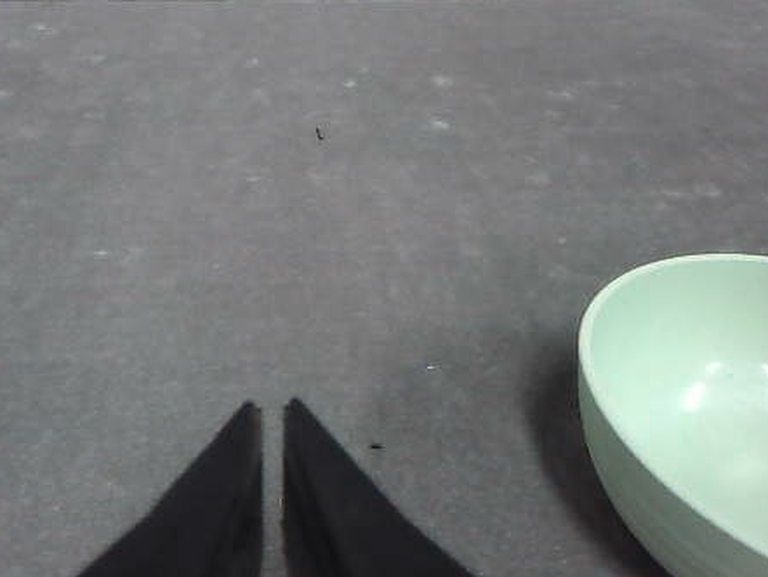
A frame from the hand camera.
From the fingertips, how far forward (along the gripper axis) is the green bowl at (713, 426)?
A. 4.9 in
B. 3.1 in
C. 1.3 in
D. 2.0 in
A.
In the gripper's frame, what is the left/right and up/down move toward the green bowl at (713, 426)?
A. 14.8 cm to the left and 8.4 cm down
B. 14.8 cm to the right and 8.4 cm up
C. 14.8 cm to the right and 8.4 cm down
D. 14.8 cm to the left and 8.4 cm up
C.
